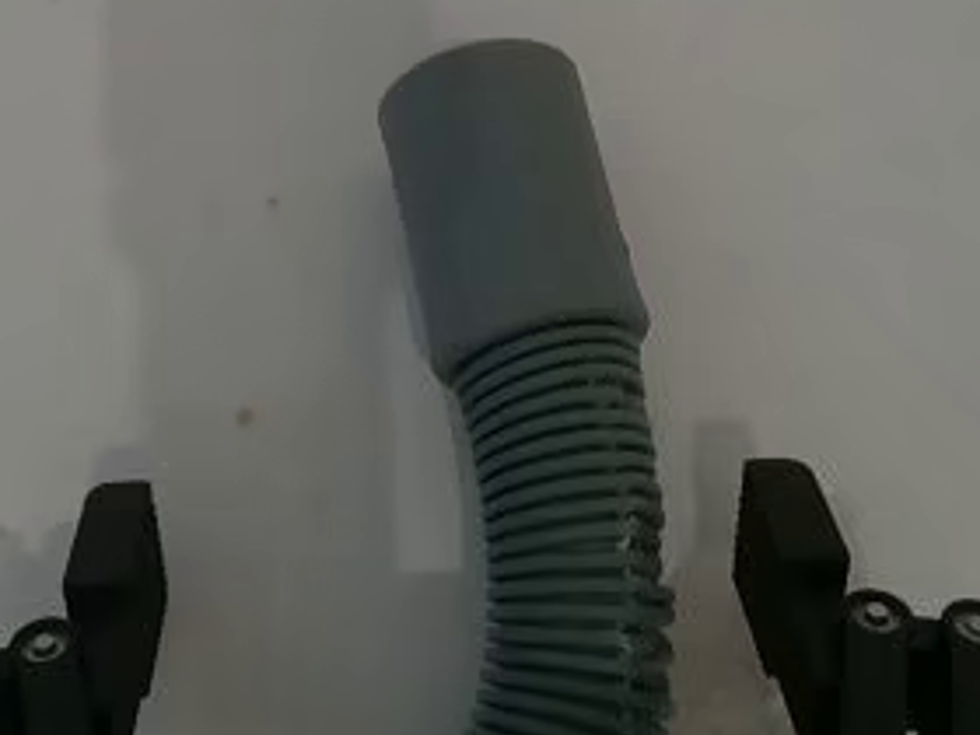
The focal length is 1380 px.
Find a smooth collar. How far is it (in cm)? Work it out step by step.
Pixel: (509, 190)
Opposite edges: (400, 222), (605, 180)
Apparent span = sqrt((605 - 400)**2 + (222 - 180)**2) = 209 px
True span ~ 2.7 cm
Depth = focal length * true span / apparent span = 1380 * 2.7 / 209 = 17.8 cm
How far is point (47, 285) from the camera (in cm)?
20.5
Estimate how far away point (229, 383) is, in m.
0.201
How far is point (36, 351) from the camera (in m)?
0.202
